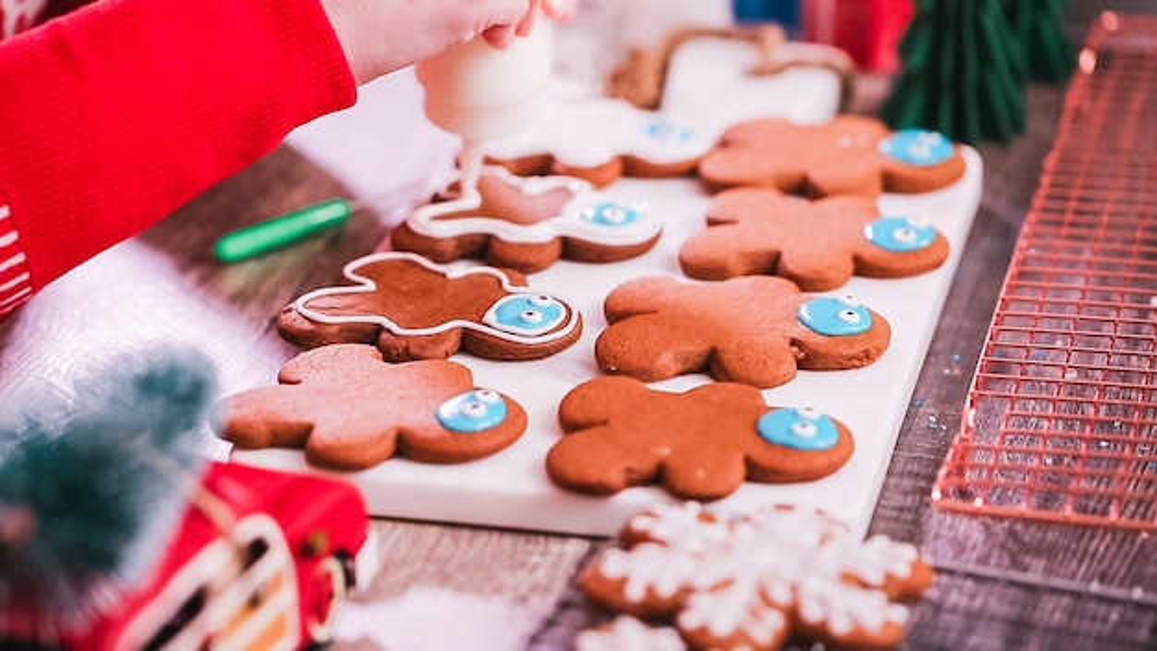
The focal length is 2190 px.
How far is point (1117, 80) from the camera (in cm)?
100.3
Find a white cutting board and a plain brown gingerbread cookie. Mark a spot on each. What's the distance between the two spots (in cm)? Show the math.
White cutting board: pixel (551, 376), depth ≈ 73.8 cm
Plain brown gingerbread cookie: pixel (370, 411), depth ≈ 70.2 cm
Gap in the image plane ≈ 5.8 cm
Depth gap = 73.8 - 70.2 = 3.6 cm
Distance = √(gap in the image plane² + depth gap²) = √(5.8² + 3.6²) = 6.8 cm
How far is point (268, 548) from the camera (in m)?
0.600
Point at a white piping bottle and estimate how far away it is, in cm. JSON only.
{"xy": [487, 91], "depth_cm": 80.0}
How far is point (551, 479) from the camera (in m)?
0.677
